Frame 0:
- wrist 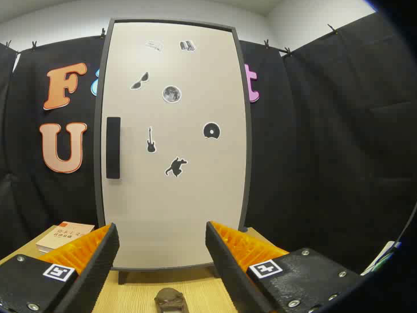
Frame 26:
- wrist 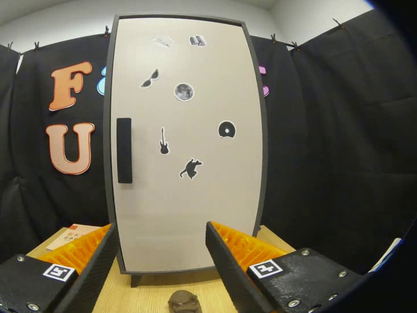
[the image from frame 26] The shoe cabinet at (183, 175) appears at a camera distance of 387 millimeters.
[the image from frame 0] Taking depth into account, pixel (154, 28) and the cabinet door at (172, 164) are 412 millimeters apart.
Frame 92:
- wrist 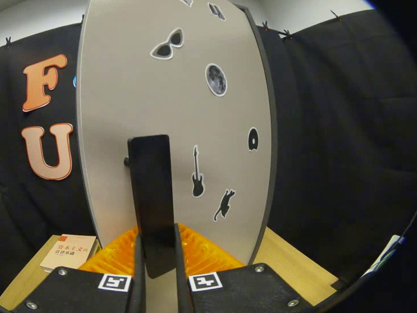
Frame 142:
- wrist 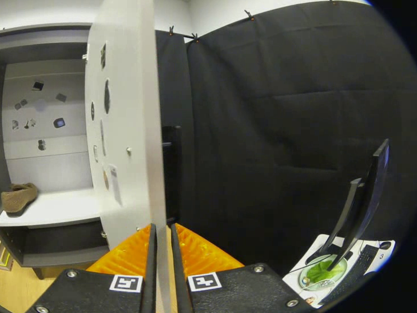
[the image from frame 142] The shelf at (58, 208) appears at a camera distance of 395 millimeters.
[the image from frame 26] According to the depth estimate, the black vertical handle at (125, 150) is 331 millimeters from the camera.
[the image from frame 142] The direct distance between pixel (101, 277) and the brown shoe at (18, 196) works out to 522 millimeters.
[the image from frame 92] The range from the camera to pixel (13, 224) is 517 millimeters.
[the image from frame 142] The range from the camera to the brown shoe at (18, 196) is 300 millimeters.
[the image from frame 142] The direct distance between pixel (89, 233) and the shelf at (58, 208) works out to 225 millimeters.
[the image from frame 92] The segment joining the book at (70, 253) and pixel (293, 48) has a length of 1610 millimeters.
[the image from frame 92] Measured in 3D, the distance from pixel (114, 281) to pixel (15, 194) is 1027 millimeters.
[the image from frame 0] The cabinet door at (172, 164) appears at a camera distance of 403 millimeters.
